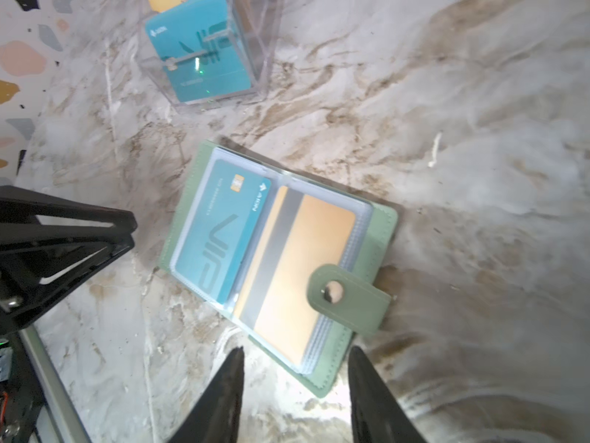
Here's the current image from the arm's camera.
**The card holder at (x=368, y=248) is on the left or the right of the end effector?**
right

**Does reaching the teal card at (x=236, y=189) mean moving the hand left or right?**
left

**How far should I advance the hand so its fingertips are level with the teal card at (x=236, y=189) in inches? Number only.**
4

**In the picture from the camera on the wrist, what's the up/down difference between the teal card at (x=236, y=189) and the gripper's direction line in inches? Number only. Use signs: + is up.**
1

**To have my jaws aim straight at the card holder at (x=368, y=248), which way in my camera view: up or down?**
up

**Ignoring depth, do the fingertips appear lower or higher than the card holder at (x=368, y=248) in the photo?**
lower

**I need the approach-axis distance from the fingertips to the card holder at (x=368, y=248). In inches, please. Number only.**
2

